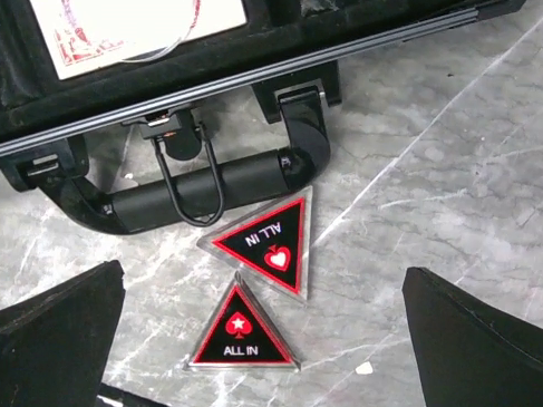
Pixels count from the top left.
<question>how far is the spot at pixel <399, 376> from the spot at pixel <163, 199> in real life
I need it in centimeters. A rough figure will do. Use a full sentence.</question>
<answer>The vector from the spot at pixel <163, 199> to the spot at pixel <399, 376> has a length of 18 cm.</answer>
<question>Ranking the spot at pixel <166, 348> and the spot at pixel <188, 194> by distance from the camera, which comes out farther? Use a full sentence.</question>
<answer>Of the spot at pixel <166, 348> and the spot at pixel <188, 194>, the one with the larger depth is the spot at pixel <166, 348>.</answer>
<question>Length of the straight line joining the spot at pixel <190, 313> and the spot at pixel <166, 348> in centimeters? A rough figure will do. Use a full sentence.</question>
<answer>distance from the spot at pixel <190, 313> to the spot at pixel <166, 348> is roughly 3 cm</answer>
